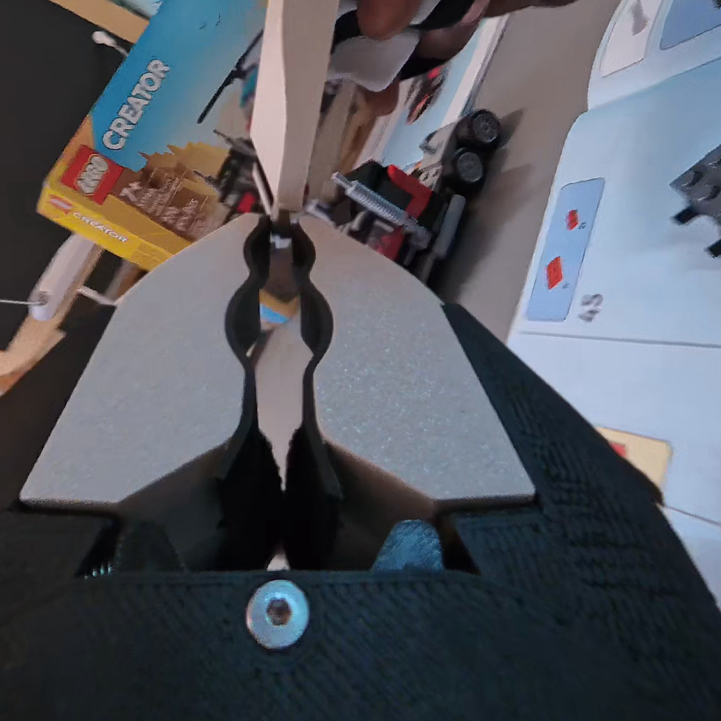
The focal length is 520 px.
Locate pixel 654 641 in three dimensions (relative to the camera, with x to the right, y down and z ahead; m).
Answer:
(0.027, 0.026, 0.062)

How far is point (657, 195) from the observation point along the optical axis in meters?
0.174

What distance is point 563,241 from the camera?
0.198m

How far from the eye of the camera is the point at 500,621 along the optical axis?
2.26 inches

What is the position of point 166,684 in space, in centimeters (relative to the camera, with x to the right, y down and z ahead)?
(-1.8, 2.7, 4.9)

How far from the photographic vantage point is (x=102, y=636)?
51 mm

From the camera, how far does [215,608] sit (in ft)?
0.177

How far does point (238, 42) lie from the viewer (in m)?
0.338

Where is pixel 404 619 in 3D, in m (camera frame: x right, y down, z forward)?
(0.003, 0.023, 0.056)

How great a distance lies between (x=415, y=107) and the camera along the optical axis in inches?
13.88

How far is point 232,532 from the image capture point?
0.158 m

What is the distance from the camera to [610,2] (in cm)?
23.0
